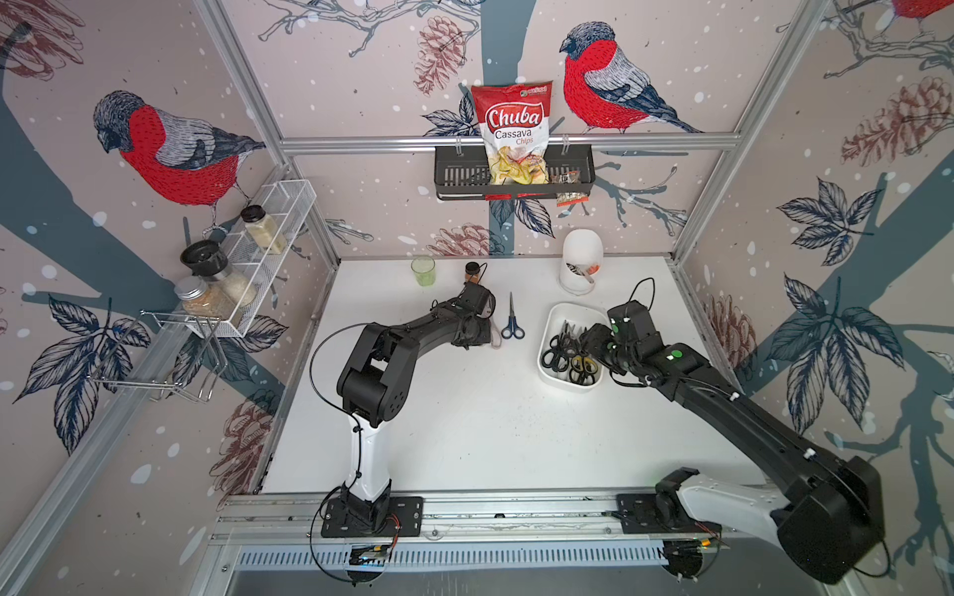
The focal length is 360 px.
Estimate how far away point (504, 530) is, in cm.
73.6
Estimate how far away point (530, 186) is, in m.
0.899
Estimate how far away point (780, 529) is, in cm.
43.6
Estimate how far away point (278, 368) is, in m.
0.965
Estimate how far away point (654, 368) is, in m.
0.565
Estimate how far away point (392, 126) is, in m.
0.930
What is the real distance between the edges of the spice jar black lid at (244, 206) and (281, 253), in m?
0.114
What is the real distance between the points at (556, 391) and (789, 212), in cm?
67.1
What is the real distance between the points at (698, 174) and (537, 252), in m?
0.538
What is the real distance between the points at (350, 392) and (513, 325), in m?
0.582
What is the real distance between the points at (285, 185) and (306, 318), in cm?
41.8
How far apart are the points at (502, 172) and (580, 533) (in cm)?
81.5
